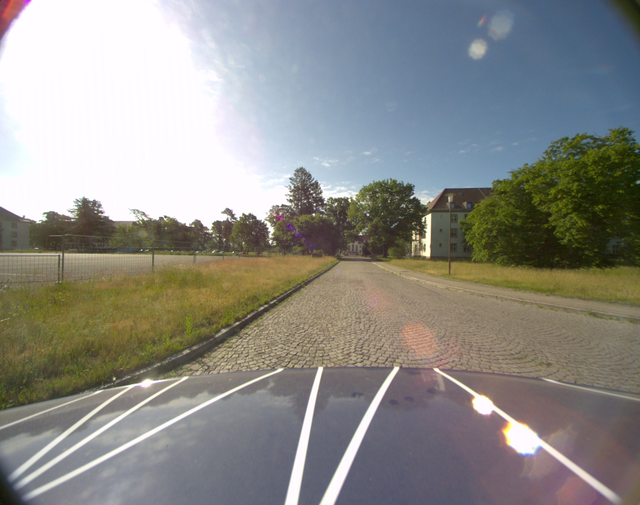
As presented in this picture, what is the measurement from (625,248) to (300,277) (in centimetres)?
2489

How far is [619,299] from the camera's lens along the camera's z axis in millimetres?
7270

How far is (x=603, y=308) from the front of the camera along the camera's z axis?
6985mm

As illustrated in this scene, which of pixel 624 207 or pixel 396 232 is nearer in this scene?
pixel 624 207

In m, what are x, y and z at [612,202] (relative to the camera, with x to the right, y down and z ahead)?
(19.75, -3.56, 15.23)

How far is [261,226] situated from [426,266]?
45.5m

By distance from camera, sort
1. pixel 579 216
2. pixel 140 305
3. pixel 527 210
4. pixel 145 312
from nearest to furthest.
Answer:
pixel 145 312, pixel 140 305, pixel 579 216, pixel 527 210

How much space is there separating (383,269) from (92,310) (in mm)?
23647

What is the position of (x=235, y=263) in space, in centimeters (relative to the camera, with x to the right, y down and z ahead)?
(-575, 59, 1503)

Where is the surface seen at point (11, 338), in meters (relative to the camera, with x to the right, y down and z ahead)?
(-4.48, 1.21, 3.25)

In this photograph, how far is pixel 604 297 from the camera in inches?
296

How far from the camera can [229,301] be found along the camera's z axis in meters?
6.29

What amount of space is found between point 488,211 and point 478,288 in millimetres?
15648

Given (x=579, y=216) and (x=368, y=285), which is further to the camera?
(x=579, y=216)

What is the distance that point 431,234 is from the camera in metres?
54.5

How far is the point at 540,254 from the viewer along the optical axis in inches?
964

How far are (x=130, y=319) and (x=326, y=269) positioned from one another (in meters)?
17.8

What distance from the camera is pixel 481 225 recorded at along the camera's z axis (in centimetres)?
2159

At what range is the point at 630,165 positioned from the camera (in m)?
16.4

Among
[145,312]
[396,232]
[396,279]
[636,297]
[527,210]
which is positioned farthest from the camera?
[396,232]

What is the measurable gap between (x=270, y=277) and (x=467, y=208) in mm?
56943

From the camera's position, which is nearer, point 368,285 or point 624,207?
point 368,285

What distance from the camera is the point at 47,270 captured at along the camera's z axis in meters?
15.1
